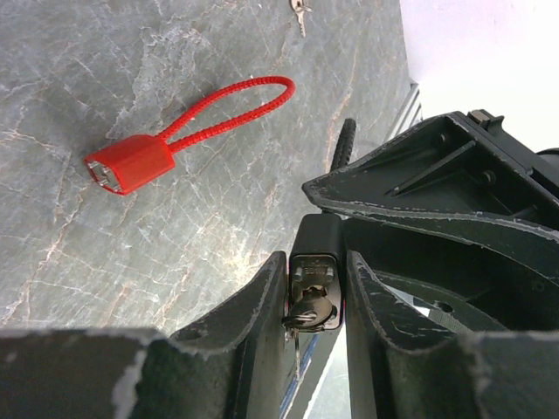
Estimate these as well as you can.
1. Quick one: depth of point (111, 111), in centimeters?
Approximately 21.3 centimeters.
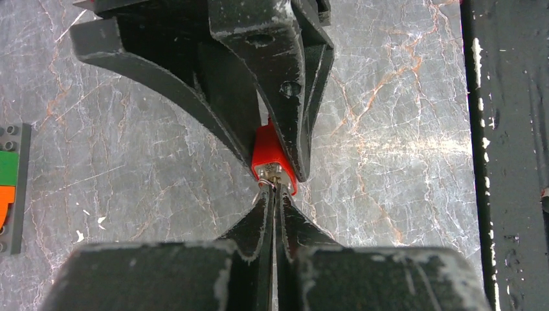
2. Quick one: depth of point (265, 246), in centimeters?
Approximately 7.5 centimeters.
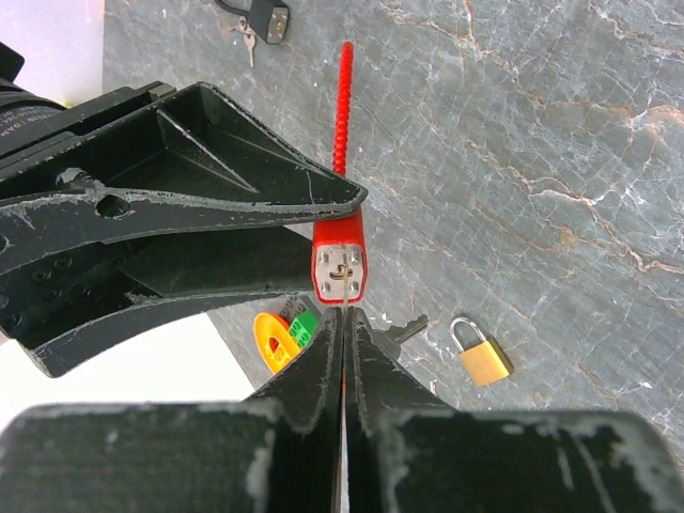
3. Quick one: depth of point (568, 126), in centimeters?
Approximately 26.8 centimeters.
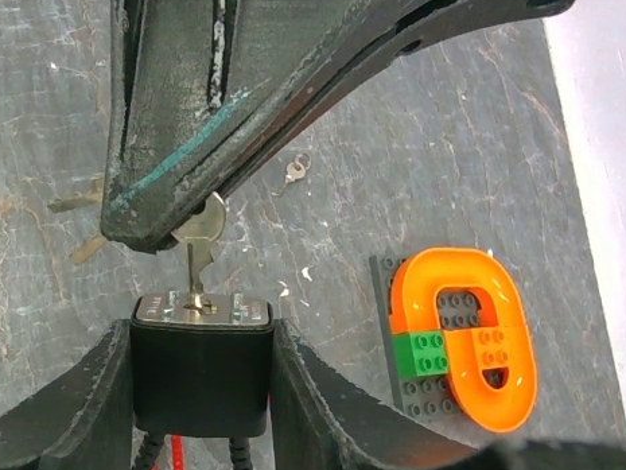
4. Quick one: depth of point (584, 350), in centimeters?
Approximately 59.0 centimeters.
